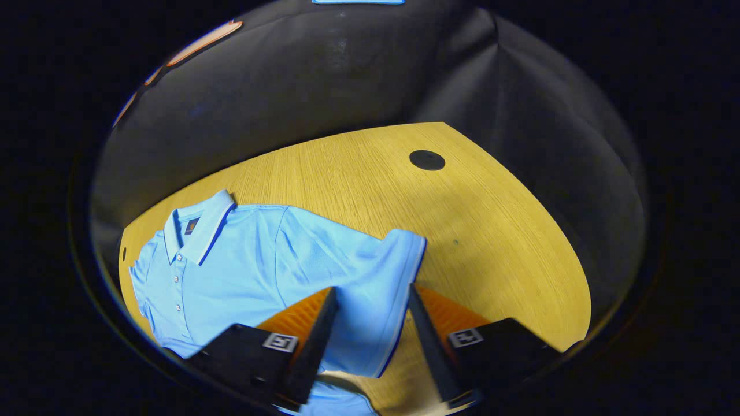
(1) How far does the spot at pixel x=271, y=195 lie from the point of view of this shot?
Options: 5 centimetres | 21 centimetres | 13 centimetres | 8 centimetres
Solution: 21 centimetres
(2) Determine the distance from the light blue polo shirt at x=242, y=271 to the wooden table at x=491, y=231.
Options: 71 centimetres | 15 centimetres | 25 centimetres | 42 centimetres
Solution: 25 centimetres
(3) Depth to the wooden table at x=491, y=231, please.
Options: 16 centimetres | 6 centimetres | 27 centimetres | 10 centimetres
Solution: 16 centimetres
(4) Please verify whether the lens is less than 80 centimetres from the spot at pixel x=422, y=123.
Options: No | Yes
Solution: Yes
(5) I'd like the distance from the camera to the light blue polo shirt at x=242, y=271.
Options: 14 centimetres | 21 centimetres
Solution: 14 centimetres
